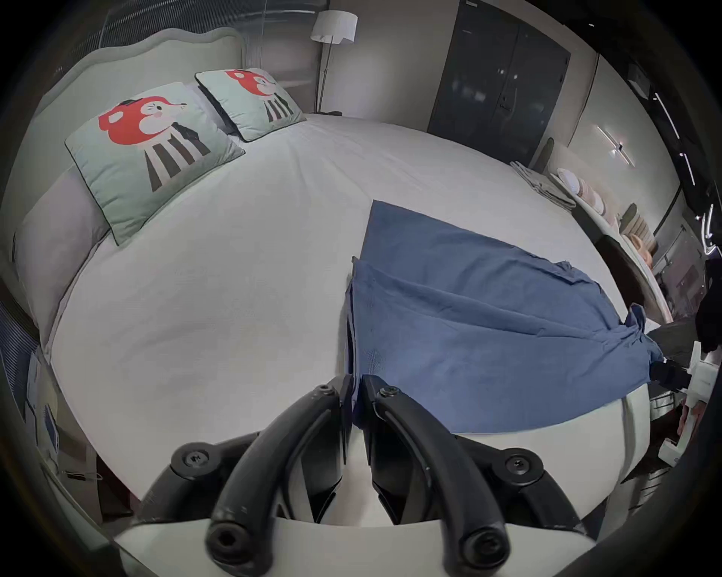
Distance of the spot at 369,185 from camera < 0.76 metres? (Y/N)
Y

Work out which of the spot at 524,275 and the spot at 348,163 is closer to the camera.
That would be the spot at 524,275.

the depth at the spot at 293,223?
Approximately 0.307 metres.

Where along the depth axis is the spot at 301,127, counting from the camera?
Close to 0.693 metres.

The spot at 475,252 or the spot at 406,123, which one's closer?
The spot at 475,252.

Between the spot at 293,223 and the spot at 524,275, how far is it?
Close to 0.362 metres.

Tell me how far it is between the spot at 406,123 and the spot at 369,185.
Close to 2.443 metres.

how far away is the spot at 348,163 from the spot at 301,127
Estimated: 0.472 metres.

